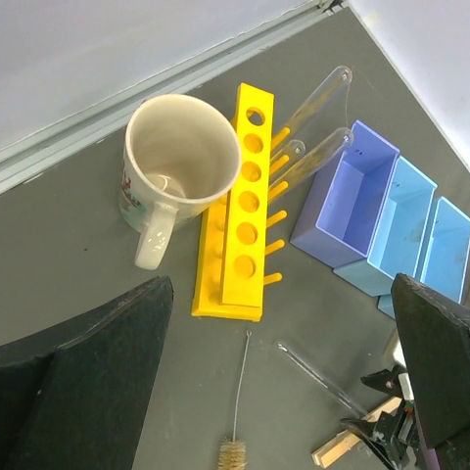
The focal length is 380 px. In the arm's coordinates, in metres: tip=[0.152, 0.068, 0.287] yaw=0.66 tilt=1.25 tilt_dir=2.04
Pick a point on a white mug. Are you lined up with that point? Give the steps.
White mug: at (177, 162)
Spot straight below the gripper: (148, 332)
Error right in the image ≈ 0.002 m
Error up in the image ≈ 0.168 m
Image right, in the arm's axes = (cos(yaw), sin(yaw)) = (cos(0.66), sin(0.66)) = (0.790, 0.613)
Image up, in the arm's axes = (-sin(yaw), cos(yaw)) = (-0.613, 0.790)
Move = error right · image right + error up · image up = 0.002 · (0.790, 0.613) + 0.168 · (-0.613, 0.790) = (-0.101, 0.134) m
Target = tip + move = (0.152, 0.068) + (-0.101, 0.134) = (0.051, 0.202) m
Length of the move = √((-0.101)² + 0.134²) = 0.168 m
Lined up (within 0.02 m)? 0.168 ≥ 0.02, so no
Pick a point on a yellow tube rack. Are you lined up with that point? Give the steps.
Yellow tube rack: at (239, 207)
Spot straight below the gripper: (148, 332)
Error right in the image ≈ 0.054 m
Error up in the image ≈ 0.111 m
Image right, in the arm's axes = (cos(yaw), sin(yaw)) = (cos(0.66), sin(0.66)) = (0.790, 0.613)
Image up, in the arm's axes = (-sin(yaw), cos(yaw)) = (-0.613, 0.790)
Move = error right · image right + error up · image up = 0.054 · (0.790, 0.613) + 0.111 · (-0.613, 0.790) = (-0.025, 0.121) m
Target = tip + move = (0.152, 0.068) + (-0.025, 0.121) = (0.127, 0.189) m
Length of the move = √((-0.025)² + 0.121²) = 0.124 m
Lined up (within 0.02 m)? 0.124 ≥ 0.02, so no
